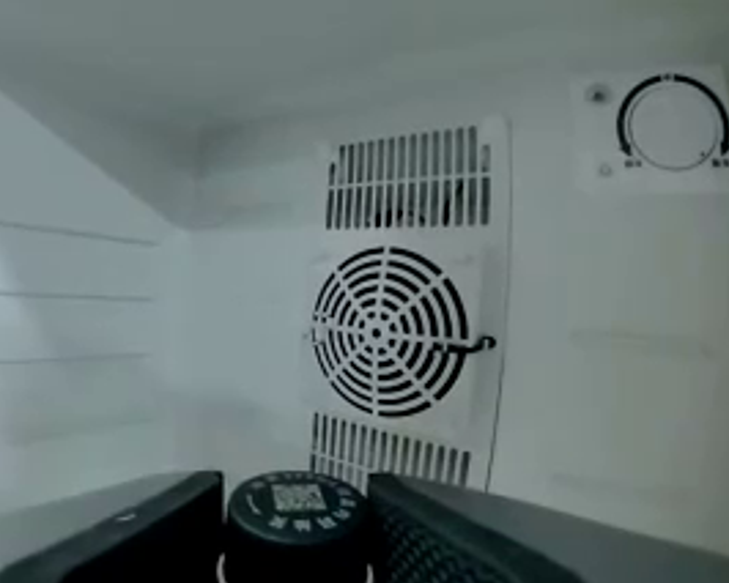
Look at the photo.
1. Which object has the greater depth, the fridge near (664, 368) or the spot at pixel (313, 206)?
The spot at pixel (313, 206).
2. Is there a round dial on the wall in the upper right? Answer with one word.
Yes
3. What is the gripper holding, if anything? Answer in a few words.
An item with a round, dark cap
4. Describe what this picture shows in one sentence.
A gripper holds an item with a dark round cap inside a white, fridge-like compartment with a round vent grille and a dial on the back wall.
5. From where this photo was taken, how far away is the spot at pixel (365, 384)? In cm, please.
21cm.
